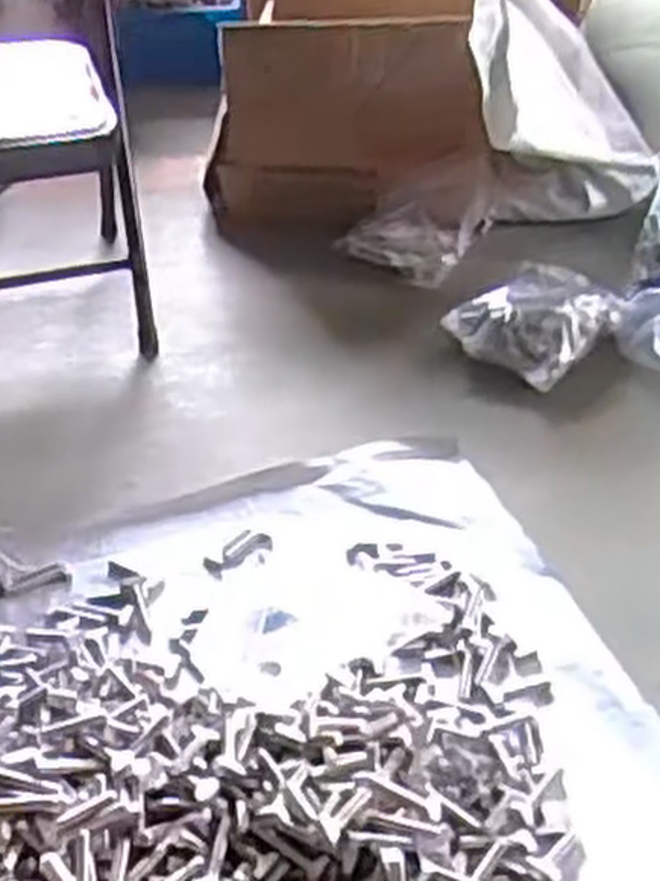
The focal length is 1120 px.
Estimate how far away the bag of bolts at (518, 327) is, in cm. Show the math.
Opposite edges: (486, 363), (580, 274)
Actual size ≈ 14.1 cm
Size in the image = √((580 − 486)² + (363 − 274)²) = 129 px
Depth = focal length × actual size / size in the image = 1120 × 14.1 / 129 = 122.4 cm
